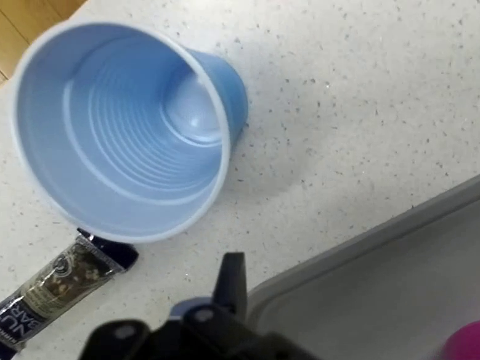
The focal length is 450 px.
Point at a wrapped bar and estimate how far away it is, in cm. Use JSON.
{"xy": [53, 292], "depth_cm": 33.8}
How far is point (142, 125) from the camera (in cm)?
26.5
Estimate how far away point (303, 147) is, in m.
0.29
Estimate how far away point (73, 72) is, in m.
0.20
